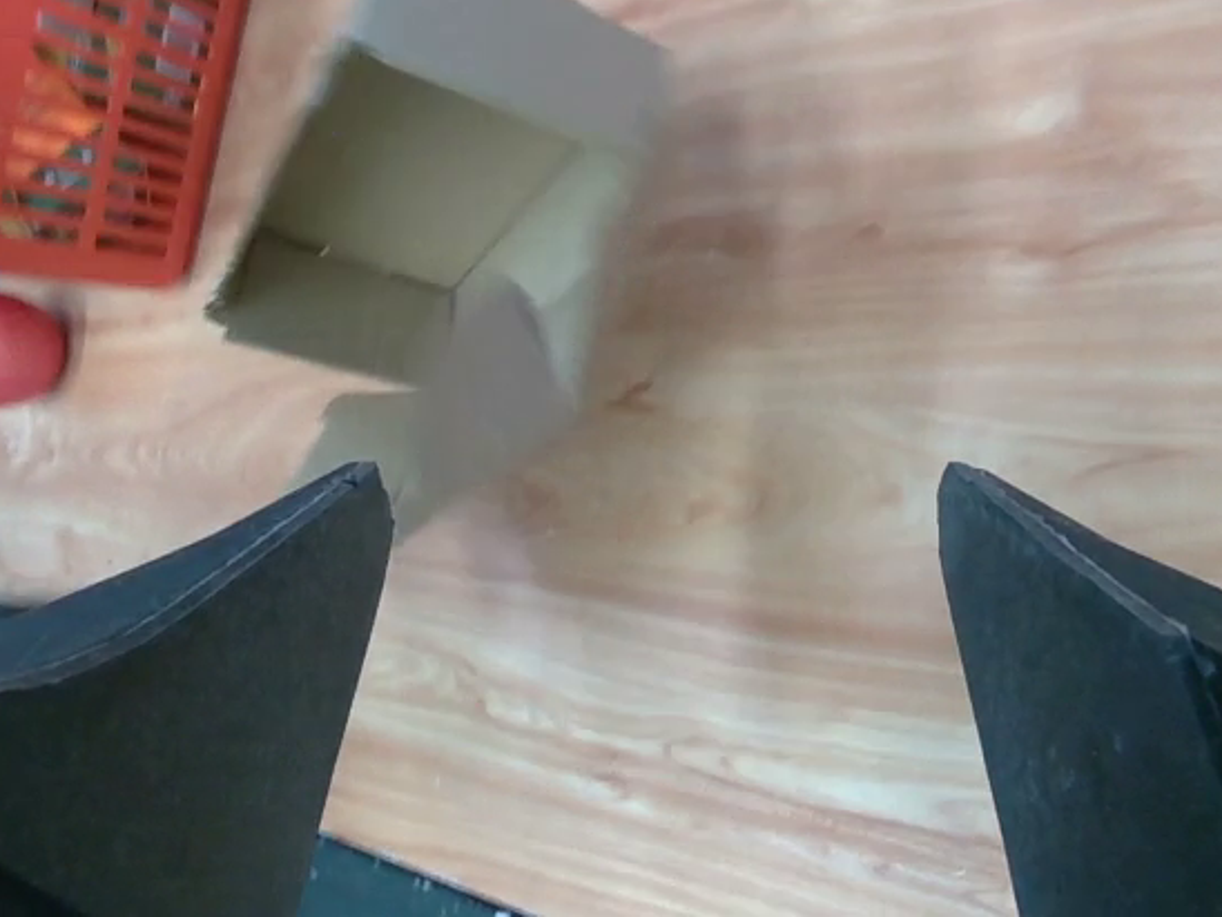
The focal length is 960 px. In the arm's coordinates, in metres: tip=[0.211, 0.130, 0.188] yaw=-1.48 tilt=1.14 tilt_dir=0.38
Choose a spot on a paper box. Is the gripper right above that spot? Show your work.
Paper box: pixel (411, 275)
Where the gripper would land: (959, 520)
Error right in the picture ≈ -0.214 m
Error up in the picture ≈ 0.107 m
Picture right, in the arm's axes = (cos(yaw), sin(yaw)) = (cos(-1.48), sin(-1.48)) = (0.091, -0.996)
Picture up, in the arm's axes = (-sin(yaw), cos(yaw)) = (0.996, 0.091)
Move = error right × picture right + error up × picture up = -0.214 × (0.091, -0.996) + 0.107 × (0.996, 0.091) = (0.087, 0.223) m
New position = tip + move = (0.211, 0.130) + (0.087, 0.223) = (0.298, 0.353) m
Length of the move = √(0.087² + 0.223²) = 0.239 m
Lined up (within 0.02 m)? 0.239 ≥ 0.02, so no
